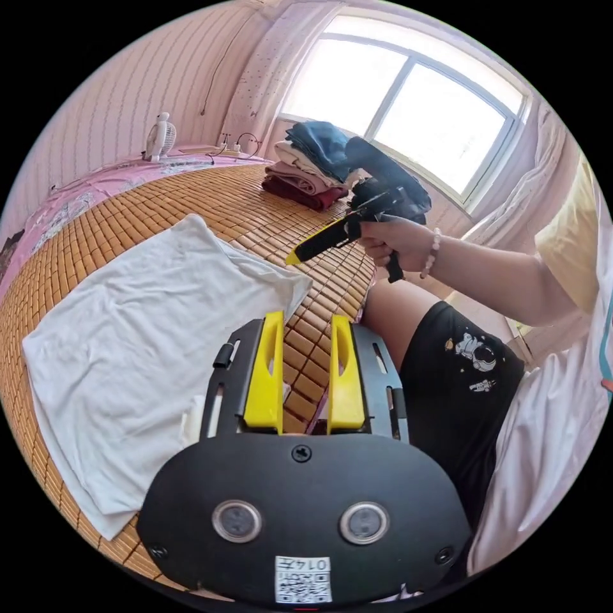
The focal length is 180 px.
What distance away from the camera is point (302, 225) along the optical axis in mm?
626

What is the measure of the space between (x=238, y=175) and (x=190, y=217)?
0.68m

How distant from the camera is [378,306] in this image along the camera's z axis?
49.4cm

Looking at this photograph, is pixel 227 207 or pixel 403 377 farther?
pixel 227 207

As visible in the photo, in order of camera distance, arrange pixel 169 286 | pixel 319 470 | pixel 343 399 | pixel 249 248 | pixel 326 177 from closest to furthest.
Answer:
pixel 319 470
pixel 343 399
pixel 169 286
pixel 249 248
pixel 326 177

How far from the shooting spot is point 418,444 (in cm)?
27.1

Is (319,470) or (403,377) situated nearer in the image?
(319,470)

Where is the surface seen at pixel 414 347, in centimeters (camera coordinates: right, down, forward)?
(24.1, 7.8, 36.3)

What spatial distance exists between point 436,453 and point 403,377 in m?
0.18

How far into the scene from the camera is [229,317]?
31.4 cm

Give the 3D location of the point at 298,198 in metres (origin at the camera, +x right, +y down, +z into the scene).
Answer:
(-0.048, -0.541, 0.748)

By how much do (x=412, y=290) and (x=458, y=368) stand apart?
0.26 m

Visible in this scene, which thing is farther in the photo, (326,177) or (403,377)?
(326,177)

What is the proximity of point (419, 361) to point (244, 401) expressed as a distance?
0.39 m

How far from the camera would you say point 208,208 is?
518 millimetres

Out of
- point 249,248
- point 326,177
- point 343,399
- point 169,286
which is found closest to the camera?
point 343,399

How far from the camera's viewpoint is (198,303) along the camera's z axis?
12.03 inches

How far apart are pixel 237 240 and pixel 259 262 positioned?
0.377 feet

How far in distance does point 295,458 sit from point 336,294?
1.398 feet

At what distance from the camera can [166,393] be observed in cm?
19.9

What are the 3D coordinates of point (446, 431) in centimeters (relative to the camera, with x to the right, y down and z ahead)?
(25.9, 22.2, 23.4)

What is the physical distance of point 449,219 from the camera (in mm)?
1475

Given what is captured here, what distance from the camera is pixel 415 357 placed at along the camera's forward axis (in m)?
0.35
